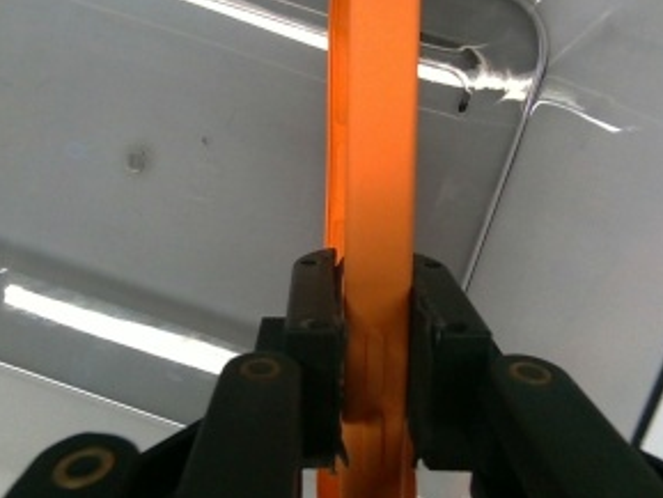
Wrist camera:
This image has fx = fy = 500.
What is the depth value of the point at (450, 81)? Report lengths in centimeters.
Close to 15.4 centimeters.
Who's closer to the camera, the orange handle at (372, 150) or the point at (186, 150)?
Looks like the orange handle at (372, 150).
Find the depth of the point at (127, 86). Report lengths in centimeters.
15.7 centimeters or so.
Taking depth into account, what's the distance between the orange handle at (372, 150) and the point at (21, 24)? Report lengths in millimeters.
Approximately 147 millimeters.
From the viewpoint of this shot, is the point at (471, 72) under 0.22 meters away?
Yes.
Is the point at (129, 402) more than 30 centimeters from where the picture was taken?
No.
